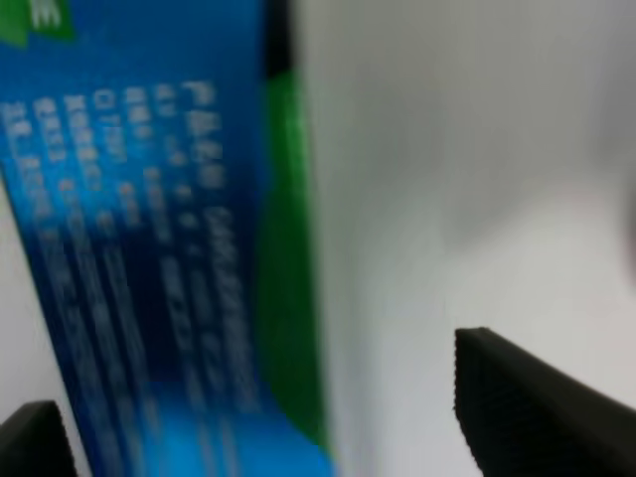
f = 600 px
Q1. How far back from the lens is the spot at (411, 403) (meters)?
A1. approximately 0.177m

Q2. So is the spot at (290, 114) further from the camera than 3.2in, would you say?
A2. yes

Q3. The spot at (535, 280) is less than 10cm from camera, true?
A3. no

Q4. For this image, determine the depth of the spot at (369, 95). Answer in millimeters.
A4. approximately 151mm

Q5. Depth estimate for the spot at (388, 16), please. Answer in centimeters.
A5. approximately 14.7cm

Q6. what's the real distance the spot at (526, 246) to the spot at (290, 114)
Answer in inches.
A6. approximately 2.9in

